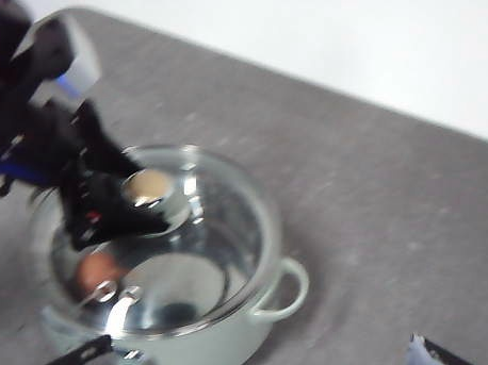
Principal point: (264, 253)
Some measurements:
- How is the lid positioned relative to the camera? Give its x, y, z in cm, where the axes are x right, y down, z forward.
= -8.2, 2.4, 55.8
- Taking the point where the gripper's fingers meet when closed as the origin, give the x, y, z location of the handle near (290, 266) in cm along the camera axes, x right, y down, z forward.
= 2.5, -1.4, 32.9
